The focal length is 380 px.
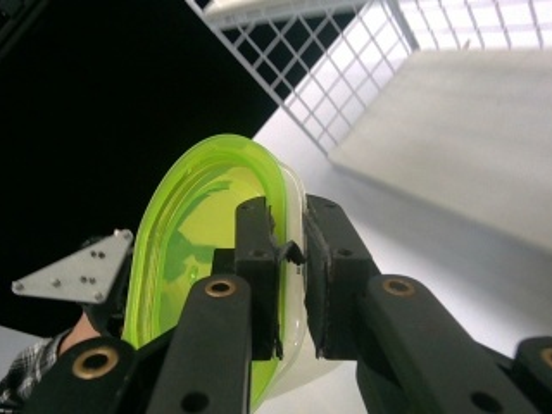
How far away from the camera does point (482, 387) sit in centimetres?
5.0

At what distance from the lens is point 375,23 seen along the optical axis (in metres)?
0.52

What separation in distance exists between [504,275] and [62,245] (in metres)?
1.14

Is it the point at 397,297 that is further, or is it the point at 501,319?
the point at 501,319

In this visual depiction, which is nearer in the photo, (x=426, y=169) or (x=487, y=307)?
(x=487, y=307)

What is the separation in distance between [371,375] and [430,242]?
0.24 meters

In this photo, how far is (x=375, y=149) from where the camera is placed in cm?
36.3

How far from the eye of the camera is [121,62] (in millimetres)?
979

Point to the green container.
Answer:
(190, 233)

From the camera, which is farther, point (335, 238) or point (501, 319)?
point (501, 319)

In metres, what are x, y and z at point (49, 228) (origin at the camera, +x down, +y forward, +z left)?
(0.062, 1.038, 0.654)

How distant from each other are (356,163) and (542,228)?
6.67 inches

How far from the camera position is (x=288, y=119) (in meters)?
0.53

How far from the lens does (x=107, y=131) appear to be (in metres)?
1.02

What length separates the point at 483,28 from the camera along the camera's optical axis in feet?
1.13

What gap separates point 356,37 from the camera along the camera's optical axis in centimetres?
52.8

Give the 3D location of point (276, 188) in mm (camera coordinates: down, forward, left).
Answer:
(-6, 126, 0)

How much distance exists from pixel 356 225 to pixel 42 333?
120.7 centimetres
